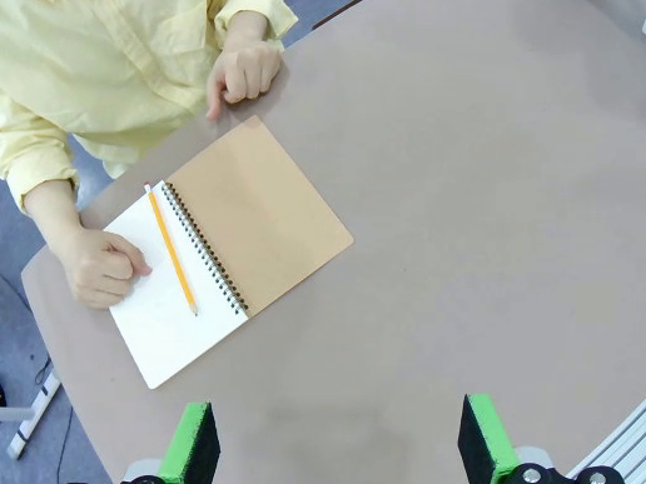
pixel (348, 151) ↔ the orange pencil @ (170, 249) distance: 232 mm.
distance pixel (5, 299) to pixel (82, 470): 784 mm.
pixel (174, 189)–pixel (55, 175) distance: 168 mm.
range to pixel (82, 470): 1339 mm.
pixel (348, 151) z distance from camera: 503 mm.
pixel (95, 5)–pixel (65, 34) distance: 51 mm.
farther object (pixel (5, 299) | pixel (174, 189)): Pixel (5, 299).
farther object (pixel (95, 5) | pixel (55, 175)): Pixel (55, 175).
